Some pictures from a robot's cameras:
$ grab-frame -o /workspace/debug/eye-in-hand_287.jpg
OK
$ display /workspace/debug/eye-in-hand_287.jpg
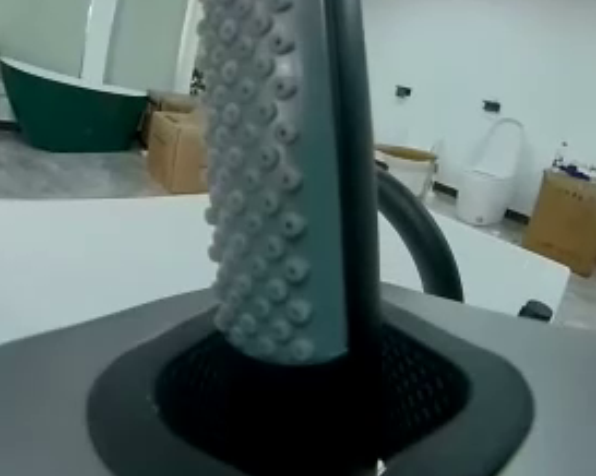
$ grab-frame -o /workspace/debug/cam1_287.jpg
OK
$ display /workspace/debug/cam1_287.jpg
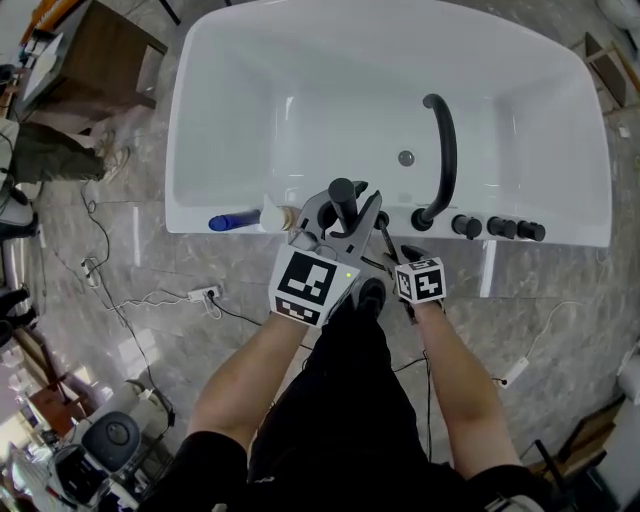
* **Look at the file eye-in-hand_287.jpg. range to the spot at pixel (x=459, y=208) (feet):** 9.3
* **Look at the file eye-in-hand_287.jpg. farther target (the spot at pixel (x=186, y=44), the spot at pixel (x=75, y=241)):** spot at pixel (x=186, y=44)
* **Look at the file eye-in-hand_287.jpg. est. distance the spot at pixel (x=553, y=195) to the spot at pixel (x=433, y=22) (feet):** 8.1
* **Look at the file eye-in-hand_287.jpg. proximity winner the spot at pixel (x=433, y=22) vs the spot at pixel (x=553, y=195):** spot at pixel (x=553, y=195)
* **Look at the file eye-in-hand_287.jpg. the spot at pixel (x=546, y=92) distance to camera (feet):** 8.1
